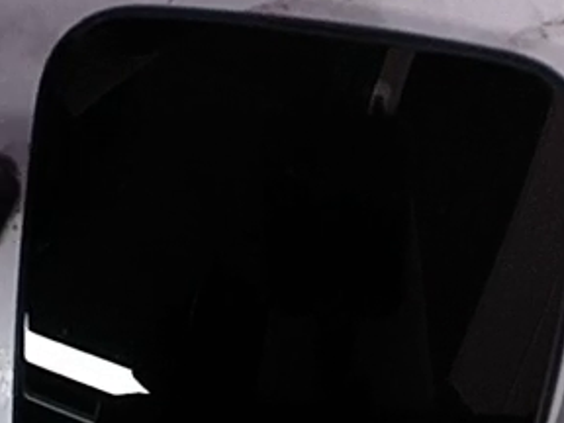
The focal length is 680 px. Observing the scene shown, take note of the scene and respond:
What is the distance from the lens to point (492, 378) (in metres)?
0.083

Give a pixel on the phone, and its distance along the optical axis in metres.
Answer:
(279,326), 0.084 metres

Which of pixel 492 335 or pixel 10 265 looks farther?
pixel 10 265

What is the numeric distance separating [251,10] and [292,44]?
0.072 ft

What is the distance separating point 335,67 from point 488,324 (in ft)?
0.123

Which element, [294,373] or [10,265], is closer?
[294,373]

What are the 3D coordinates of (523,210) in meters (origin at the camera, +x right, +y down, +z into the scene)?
(0.031, -0.001, 0.082)

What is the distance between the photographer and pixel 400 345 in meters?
0.082

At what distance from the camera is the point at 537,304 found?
82 millimetres

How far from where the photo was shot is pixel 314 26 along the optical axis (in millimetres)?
98

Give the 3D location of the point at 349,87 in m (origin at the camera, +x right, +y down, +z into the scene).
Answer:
(0.008, -0.016, 0.083)

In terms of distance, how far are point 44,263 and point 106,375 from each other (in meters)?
0.017

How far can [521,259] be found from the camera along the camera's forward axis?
82mm

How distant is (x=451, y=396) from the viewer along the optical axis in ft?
0.270

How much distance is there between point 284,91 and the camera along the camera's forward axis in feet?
0.275

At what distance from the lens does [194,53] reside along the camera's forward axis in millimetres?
85

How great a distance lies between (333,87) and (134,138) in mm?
26
